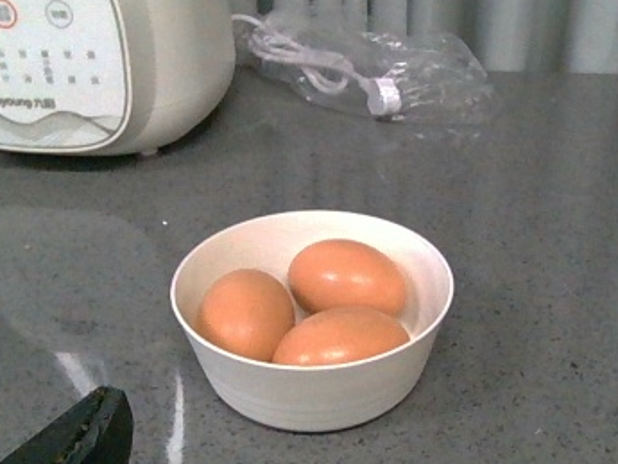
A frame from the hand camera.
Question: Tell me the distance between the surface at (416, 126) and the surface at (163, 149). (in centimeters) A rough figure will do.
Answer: About 20 cm

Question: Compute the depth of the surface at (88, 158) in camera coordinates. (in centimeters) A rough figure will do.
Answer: About 54 cm

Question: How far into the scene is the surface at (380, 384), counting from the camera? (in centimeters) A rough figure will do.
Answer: About 27 cm

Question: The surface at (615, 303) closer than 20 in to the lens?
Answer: Yep

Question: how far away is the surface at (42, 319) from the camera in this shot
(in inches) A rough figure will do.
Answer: About 14 in

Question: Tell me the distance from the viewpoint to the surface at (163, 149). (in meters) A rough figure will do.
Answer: About 0.55 m

